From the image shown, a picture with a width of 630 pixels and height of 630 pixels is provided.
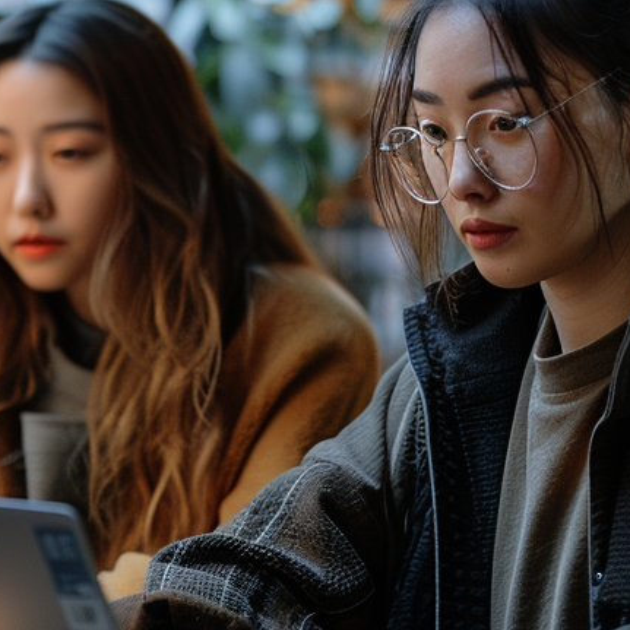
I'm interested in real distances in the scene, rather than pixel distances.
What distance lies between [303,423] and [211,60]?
2309 millimetres

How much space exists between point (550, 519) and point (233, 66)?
267 centimetres

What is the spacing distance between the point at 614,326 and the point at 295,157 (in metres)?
2.64

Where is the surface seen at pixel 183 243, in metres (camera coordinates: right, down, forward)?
(-0.14, -0.07, 2.08)

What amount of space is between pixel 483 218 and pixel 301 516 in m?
0.31

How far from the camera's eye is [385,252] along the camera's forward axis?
458 centimetres

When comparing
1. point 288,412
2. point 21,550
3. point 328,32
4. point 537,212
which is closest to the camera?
point 21,550

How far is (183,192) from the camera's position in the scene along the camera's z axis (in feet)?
6.88

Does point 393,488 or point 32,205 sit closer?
point 393,488

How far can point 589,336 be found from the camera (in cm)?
157

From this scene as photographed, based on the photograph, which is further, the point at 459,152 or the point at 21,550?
the point at 459,152

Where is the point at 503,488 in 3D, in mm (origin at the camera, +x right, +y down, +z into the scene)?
(150, 138, 1613)

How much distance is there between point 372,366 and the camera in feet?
6.77

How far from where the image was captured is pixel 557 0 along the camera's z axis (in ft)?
4.90

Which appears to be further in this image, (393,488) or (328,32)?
(328,32)

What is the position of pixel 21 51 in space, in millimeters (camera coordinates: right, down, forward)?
(-315, -282, 2112)

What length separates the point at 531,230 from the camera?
1.48 meters

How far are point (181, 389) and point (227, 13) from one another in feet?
7.32

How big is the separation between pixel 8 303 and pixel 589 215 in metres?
0.87

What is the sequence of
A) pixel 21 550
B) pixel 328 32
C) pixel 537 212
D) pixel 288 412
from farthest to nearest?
pixel 328 32 > pixel 288 412 > pixel 537 212 > pixel 21 550

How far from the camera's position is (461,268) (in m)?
1.70

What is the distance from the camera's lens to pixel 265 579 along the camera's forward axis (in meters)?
1.57

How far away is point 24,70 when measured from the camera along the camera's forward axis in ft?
6.83
